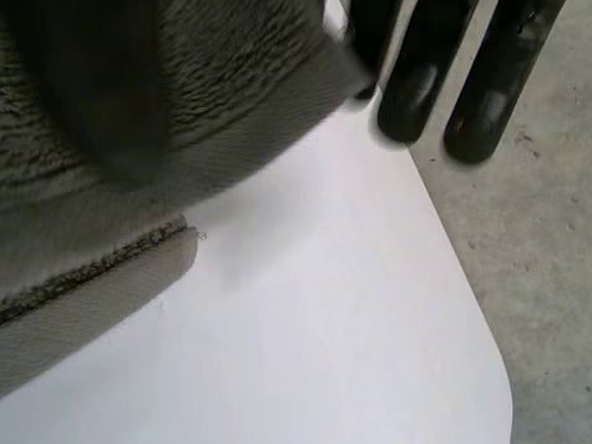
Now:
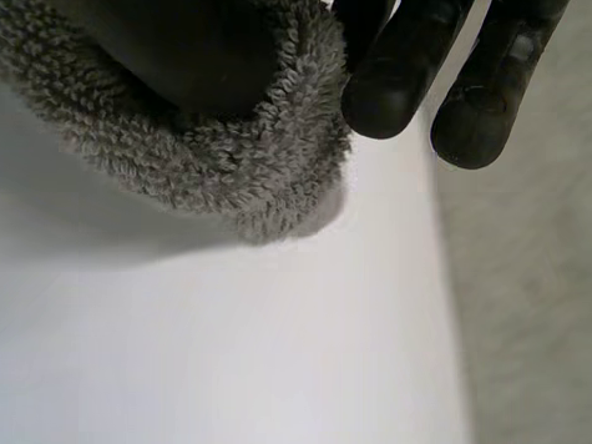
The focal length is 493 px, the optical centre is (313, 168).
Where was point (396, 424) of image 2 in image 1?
[368, 360]
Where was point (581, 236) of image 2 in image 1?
[566, 50]
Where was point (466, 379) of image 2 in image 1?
[473, 284]
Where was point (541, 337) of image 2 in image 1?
[550, 200]
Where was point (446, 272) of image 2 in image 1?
[411, 157]
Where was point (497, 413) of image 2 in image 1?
[523, 313]
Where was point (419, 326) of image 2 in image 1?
[380, 222]
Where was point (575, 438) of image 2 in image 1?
out of view
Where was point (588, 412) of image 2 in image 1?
out of view
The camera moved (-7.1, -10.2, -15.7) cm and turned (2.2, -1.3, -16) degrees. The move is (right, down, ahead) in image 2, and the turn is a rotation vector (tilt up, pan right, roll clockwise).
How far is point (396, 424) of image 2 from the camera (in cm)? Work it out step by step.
Same point in image 1: (368, 360)
Lens distortion: small
With the camera's turn undone = (368, 360) rotated by (-2.2, 1.3, 16) degrees = (321, 392)
Parallax in x = 321 - 396 = -75 px
Pixels from centre = 321 - 313 = 8 px
Depth = (focal length * move right - pixels from centre * move ahead) / parallax = (493 * (-7.1) - 8 * (-15.7)) / (-75) = (-3500.3 - (-125.6)) / (-75) = -3374.7 / (-75) = 45.0 cm
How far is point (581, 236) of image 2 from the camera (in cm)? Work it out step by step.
Same point in image 1: (566, 50)
Lens distortion: small
With the camera's turn undone = (566, 50) rotated by (-2.2, 1.3, 16) degrees = (599, 144)
Parallax in y = 144 - 236 = -92 px
Pixels from centre = 144 - 168 = -24 px
Depth = (focal length * move down - pixels from centre * move ahead) / parallax = (493 * (-10.2) - (-24) * (-15.7)) / (-92) = (-5028.6 - 376.8) / (-92) = -5405.4 / (-92) = 58.8 cm
